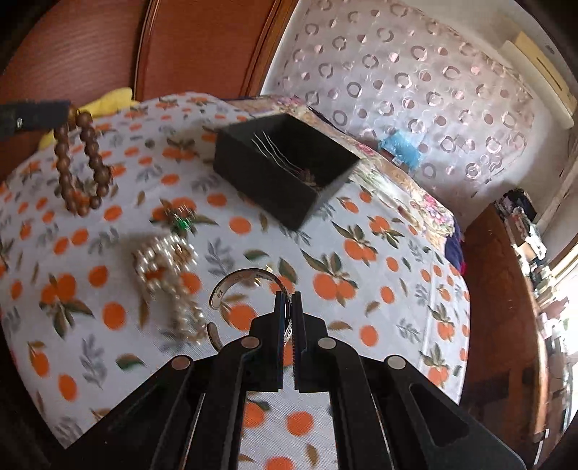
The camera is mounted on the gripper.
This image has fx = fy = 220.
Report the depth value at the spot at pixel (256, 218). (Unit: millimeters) 221 millimeters
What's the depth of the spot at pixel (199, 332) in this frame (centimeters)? 14.1 centimeters
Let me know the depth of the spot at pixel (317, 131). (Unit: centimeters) 27.0 centimeters
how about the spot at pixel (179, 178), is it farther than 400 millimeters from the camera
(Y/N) N
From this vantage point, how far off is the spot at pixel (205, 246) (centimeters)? 18.3 centimeters
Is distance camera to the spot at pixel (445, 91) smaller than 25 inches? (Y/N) N
